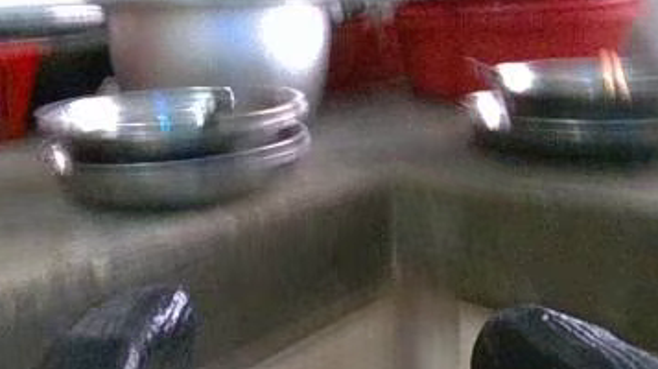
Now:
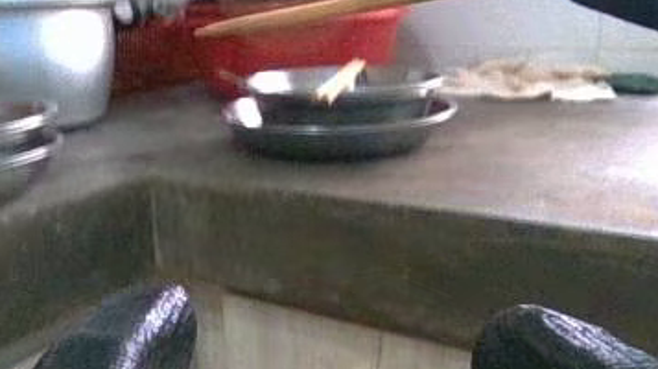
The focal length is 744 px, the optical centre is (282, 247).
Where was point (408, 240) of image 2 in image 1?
out of view
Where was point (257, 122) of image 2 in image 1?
[500, 119]
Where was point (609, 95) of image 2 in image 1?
out of view
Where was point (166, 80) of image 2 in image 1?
[363, 79]
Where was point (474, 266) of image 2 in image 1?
out of view
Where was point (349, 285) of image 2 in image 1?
[631, 301]
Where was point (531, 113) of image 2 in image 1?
out of view
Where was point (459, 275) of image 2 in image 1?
out of view
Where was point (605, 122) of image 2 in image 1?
out of view
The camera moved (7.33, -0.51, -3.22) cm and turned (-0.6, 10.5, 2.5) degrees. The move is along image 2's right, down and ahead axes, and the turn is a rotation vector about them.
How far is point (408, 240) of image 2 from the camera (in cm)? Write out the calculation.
In image 1: out of view, so can't triangulate
Depth by eye ~ 42.9 cm
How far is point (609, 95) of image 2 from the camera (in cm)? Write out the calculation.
In image 1: out of view, so can't triangulate
Depth by eye ~ 77.4 cm
